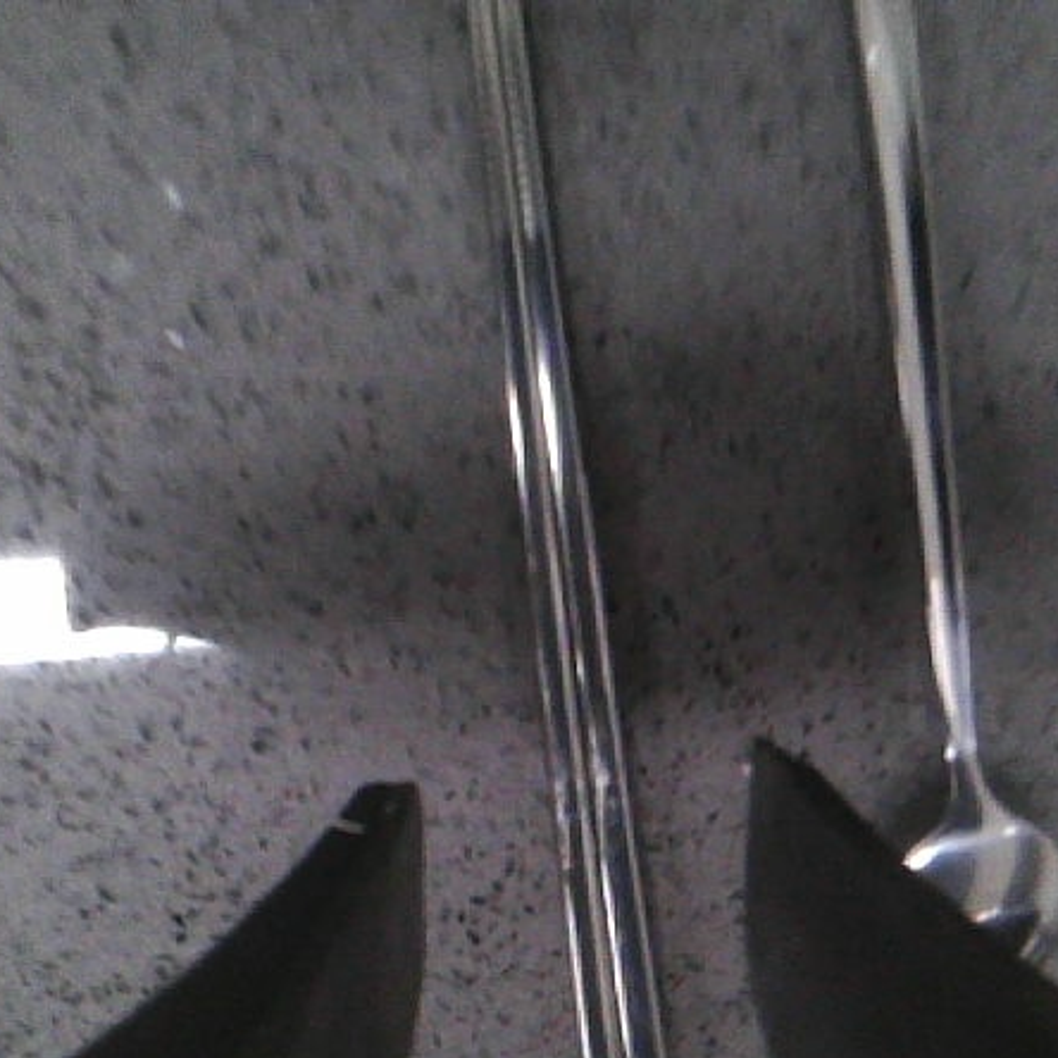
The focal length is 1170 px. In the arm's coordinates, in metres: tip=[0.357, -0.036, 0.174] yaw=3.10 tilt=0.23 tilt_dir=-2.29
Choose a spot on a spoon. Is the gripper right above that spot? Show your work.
Spoon: pixel (987, 856)
Where the gripper would land: (536, 687)
Offset right in the picture ≈ 0.074 m
Offset up in the picture ≈ -0.034 m
Picture right, in the arm's axes = (cos(yaw), sin(yaw)) = (cos(3.10), sin(3.10)) = (-0.999, 0.042)
Picture up, in the arm's axes = (-sin(yaw), cos(yaw)) = (-0.042, -0.999)
Move = offset right * picture right + offset up * picture up = 0.074 * (-0.999, 0.042) + (-0.034) * (-0.042, -0.999) = (-0.072, 0.037) m
New position = tip + move = (0.357, -0.036) + (-0.072, 0.037) = (0.285, 0.001) m
Distance to move = sqrt((-0.072)^2 + 0.037^2) = 0.081 m
Lined up (within 0.02 m)? 0.081 >= 0.02, so no
